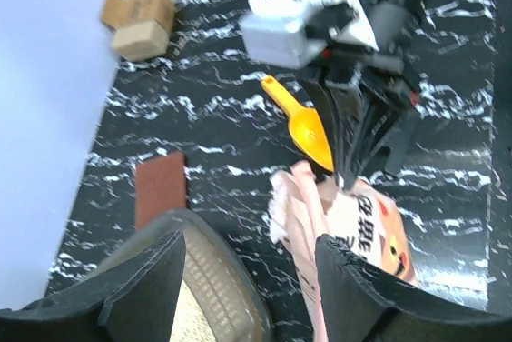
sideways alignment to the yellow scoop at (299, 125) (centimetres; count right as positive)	6.8
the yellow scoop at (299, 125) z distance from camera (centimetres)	52.5
